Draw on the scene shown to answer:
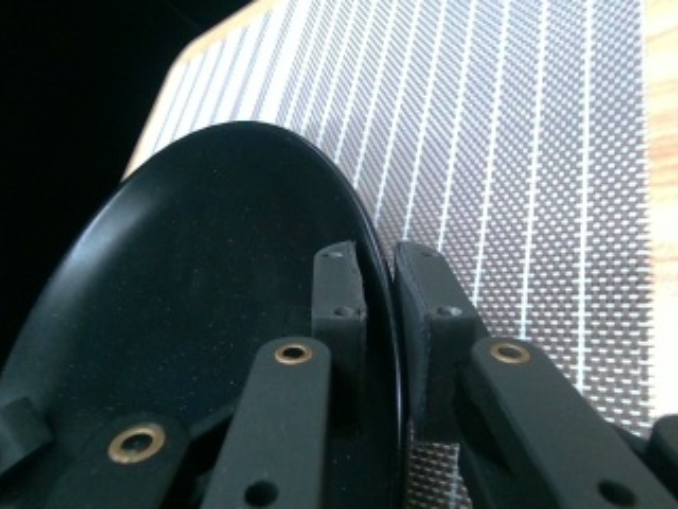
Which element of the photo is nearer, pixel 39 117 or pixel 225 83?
pixel 225 83

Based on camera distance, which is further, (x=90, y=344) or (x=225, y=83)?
(x=225, y=83)

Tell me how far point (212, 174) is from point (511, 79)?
0.12 meters

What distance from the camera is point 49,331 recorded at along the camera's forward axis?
21.1 cm

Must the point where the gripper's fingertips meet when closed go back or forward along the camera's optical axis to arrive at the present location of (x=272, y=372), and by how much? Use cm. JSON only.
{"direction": "back", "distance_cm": 4.9}

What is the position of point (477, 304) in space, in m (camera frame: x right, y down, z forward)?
(0.036, 0.013, 0.119)

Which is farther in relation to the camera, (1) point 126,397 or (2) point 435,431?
(1) point 126,397

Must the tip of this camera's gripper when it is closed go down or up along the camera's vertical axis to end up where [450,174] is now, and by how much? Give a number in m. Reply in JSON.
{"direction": "up", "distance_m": 0.031}

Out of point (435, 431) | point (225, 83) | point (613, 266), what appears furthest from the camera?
point (225, 83)

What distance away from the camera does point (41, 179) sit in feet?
2.53

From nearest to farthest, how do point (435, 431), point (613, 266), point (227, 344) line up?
1. point (435, 431)
2. point (613, 266)
3. point (227, 344)

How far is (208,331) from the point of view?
0.559 feet

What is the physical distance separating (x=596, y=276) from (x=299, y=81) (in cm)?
16.7

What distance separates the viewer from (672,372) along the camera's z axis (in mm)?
88

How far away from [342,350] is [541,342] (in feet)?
0.18

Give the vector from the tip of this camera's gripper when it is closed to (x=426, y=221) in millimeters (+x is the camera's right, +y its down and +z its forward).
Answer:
(18, -16, 28)

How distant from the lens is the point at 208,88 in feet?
0.97

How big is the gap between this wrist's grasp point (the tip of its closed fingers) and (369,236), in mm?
16

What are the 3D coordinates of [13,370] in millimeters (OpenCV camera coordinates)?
(-146, 52, 205)

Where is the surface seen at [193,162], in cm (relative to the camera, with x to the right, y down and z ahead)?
(-6.1, -3.9, 19.4)

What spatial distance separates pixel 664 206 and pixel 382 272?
0.06 metres

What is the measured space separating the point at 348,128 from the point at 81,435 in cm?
16.4

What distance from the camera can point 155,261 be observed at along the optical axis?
200 mm

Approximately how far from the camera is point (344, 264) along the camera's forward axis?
92mm

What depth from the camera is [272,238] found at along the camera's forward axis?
0.16 meters

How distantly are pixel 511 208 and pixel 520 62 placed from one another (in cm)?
5.1

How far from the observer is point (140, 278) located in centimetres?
20.1
